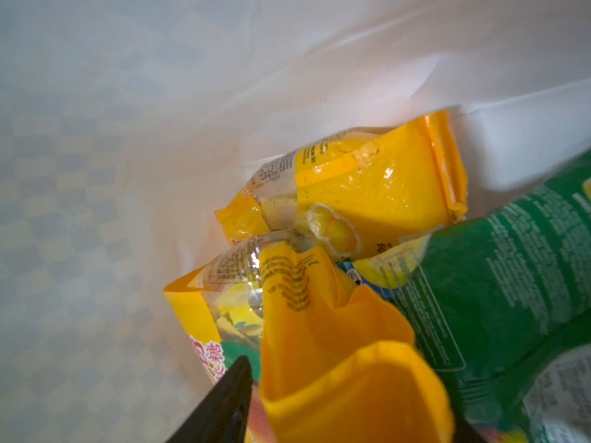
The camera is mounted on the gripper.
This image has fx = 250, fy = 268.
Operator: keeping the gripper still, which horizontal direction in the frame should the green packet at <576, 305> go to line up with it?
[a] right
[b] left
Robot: [b] left
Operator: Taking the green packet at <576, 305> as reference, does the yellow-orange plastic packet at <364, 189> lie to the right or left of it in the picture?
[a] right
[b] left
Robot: [b] left
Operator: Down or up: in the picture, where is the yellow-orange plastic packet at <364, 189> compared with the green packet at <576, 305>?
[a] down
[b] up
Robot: [b] up
